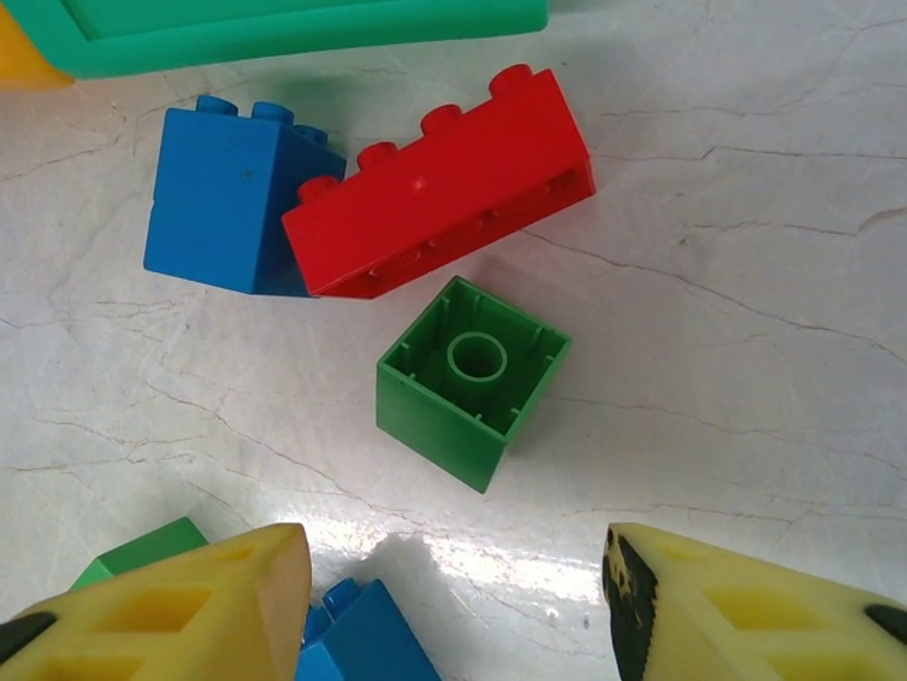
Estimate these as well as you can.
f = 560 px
- The red brick at <440, 185> vs. the blue brick at <234, 199>: which is closer to the gripper fingertips?
= red brick
- If the upturned green brick at <468, 376> were picked up and set down at the blue brick at <234, 199>, which way would it have moved across the image: left or right?
= left
- Which vertical direction in the frame moves the gripper toward the upturned green brick at <468, 376>?
= up
